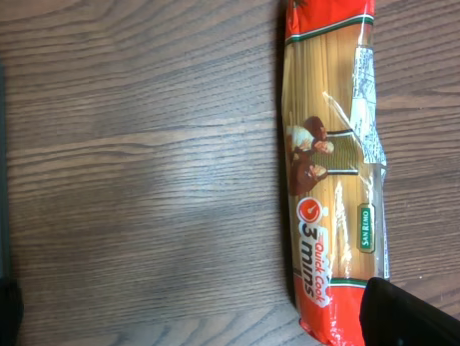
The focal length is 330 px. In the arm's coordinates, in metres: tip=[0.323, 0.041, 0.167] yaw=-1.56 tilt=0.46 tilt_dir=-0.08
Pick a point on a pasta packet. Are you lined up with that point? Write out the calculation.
Pasta packet: pixel (336, 159)
Going straight down, the gripper lands at: (174, 222)
Gap right in the image ≈ 0.111 m
Gap up in the image ≈ 0.051 m
Image right, in the arm's axes = (cos(yaw), sin(yaw)) = (cos(-1.56), sin(-1.56)) = (0.011, -1.000)
Image up, in the arm's axes = (-sin(yaw), cos(yaw)) = (1.000, 0.011)
Move = gap right × image right + gap up × image up = 0.111 × (0.011, -1.000) + 0.051 × (1.000, 0.011) = (0.052, -0.110) m
New position = tip + move = (0.323, 0.041) + (0.052, -0.110) = (0.375, -0.069) m
Length of the move = √(0.052² + (-0.110)²) = 0.122 m
Lined up (within 0.02 m)? 0.122 ≥ 0.02, so no
